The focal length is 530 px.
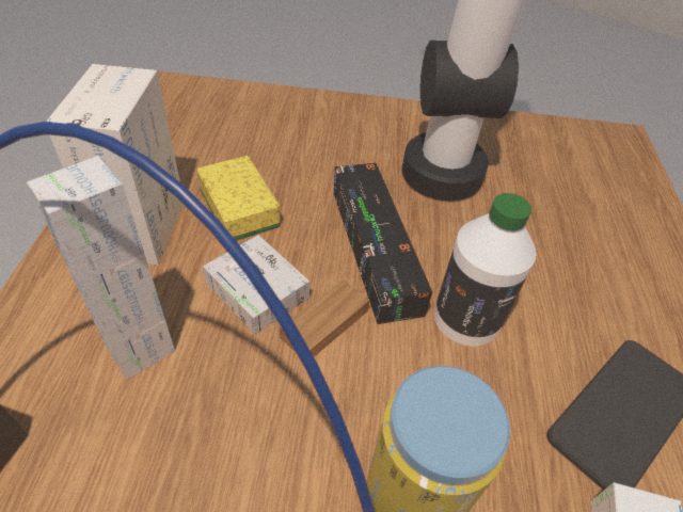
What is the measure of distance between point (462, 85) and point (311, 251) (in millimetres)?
232

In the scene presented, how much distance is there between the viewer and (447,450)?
0.977ft

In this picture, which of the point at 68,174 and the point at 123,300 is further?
the point at 123,300

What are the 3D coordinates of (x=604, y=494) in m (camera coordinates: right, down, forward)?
(0.195, 0.177, 0.395)

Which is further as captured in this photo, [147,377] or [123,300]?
[147,377]

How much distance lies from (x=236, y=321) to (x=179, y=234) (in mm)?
136

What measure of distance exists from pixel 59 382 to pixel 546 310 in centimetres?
46.0

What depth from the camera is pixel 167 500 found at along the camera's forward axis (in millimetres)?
396

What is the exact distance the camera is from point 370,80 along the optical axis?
2043 mm

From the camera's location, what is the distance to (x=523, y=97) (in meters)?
2.029

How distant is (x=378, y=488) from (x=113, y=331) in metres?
0.230

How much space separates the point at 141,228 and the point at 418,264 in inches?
10.58

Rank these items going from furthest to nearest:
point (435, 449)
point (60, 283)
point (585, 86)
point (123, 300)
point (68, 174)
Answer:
1. point (585, 86)
2. point (60, 283)
3. point (123, 300)
4. point (68, 174)
5. point (435, 449)

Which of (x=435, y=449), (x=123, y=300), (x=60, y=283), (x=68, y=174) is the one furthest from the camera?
(x=60, y=283)

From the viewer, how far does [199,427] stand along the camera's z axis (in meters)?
0.435

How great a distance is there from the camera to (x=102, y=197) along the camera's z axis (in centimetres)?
33.2

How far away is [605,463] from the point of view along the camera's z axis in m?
0.428

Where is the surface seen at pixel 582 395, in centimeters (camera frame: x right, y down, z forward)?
(21.2, 12.3, 46.8)

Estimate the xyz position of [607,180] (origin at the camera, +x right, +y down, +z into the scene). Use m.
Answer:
(0.346, -0.098, 0.691)

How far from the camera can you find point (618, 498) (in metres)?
0.377

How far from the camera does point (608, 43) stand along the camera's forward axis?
94.22 inches

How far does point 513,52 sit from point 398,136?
21.2 centimetres
